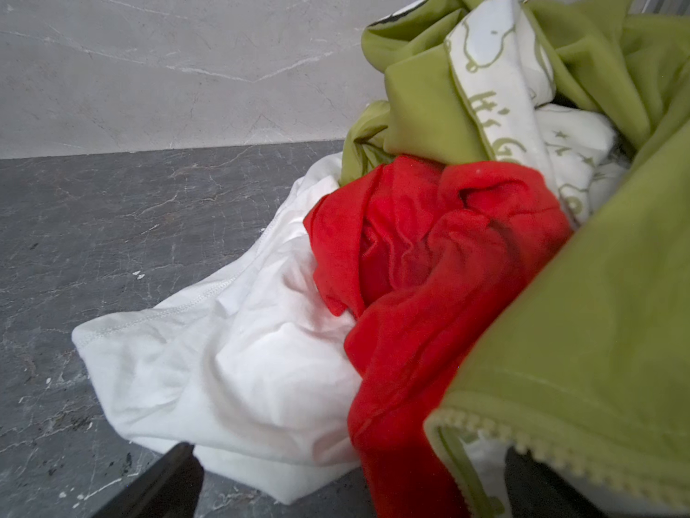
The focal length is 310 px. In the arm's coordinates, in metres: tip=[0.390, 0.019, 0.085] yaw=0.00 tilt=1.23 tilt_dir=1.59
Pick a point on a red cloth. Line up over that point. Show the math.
Red cloth: pixel (465, 266)
Where the gripper would land: (358, 509)
Offset right in the picture ≈ 0.043 m
Offset up in the picture ≈ 0.051 m
Picture right, in the arm's axes = (cos(yaw), sin(yaw)) = (cos(0.00), sin(0.00)) = (1.000, 0.000)
Picture up, in the arm's axes = (-sin(yaw), cos(yaw)) = (0.000, 1.000)
Move = offset right × picture right + offset up × picture up = 0.043 × (1.000, 0.000) + 0.051 × (0.000, 1.000) = (0.043, 0.051) m
New position = tip + move = (0.390, 0.019) + (0.043, 0.051) = (0.433, 0.070) m
Length of the move = √(0.043² + 0.051²) = 0.067 m
Lined up already (within 0.02 m)? 0.067 ≥ 0.02, so no
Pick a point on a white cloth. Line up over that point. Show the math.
White cloth: pixel (226, 370)
Where the gripper would land: (358, 509)
Offset right in the picture ≈ -0.068 m
Offset up in the picture ≈ 0.054 m
Picture right, in the arm's axes = (cos(yaw), sin(yaw)) = (cos(0.00), sin(0.00)) = (1.000, 0.000)
Picture up, in the arm's axes = (-sin(yaw), cos(yaw)) = (0.000, 1.000)
Move = offset right × picture right + offset up × picture up = -0.068 × (1.000, 0.000) + 0.054 × (0.000, 1.000) = (-0.068, 0.054) m
New position = tip + move = (0.390, 0.019) + (-0.068, 0.054) = (0.322, 0.073) m
Length of the move = √((-0.068)² + 0.054²) = 0.087 m
Lined up already (within 0.02 m)? 0.087 ≥ 0.02, so no
